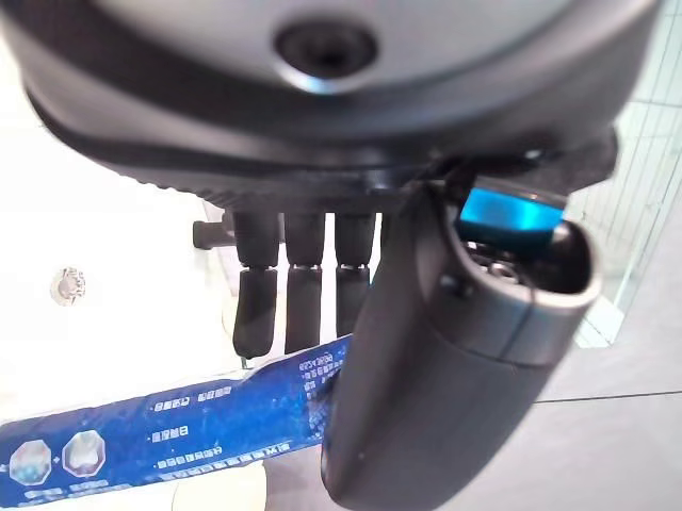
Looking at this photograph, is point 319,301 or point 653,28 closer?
point 653,28

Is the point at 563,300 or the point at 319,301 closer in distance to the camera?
the point at 563,300

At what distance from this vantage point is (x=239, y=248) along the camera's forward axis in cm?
15.4

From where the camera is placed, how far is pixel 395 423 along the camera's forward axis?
2.54 inches

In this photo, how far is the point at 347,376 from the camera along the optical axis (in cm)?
7.6

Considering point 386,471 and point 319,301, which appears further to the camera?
point 319,301

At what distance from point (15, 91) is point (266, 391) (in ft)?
1.204

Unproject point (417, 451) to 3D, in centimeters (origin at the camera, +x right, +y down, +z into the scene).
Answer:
(1.5, 3.7, 6.5)

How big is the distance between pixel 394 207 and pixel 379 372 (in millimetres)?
33

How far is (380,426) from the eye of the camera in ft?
0.221

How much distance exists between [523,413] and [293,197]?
0.198 feet

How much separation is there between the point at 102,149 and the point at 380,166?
49mm

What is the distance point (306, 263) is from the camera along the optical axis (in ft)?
0.530

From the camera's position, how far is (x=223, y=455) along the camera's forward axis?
11.1cm

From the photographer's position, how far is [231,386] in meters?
0.117

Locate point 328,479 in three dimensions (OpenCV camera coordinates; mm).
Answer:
(-4, 56, 86)

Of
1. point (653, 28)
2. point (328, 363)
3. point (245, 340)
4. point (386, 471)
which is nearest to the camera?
point (653, 28)

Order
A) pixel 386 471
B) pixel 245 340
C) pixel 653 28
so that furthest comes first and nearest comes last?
pixel 245 340, pixel 386 471, pixel 653 28

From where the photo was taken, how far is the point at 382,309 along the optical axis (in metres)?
0.064

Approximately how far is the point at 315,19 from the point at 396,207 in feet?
0.109

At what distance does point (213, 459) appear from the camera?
0.111m

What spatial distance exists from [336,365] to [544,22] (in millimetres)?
102

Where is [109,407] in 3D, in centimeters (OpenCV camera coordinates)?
(-9.0, 5.4, 12.4)
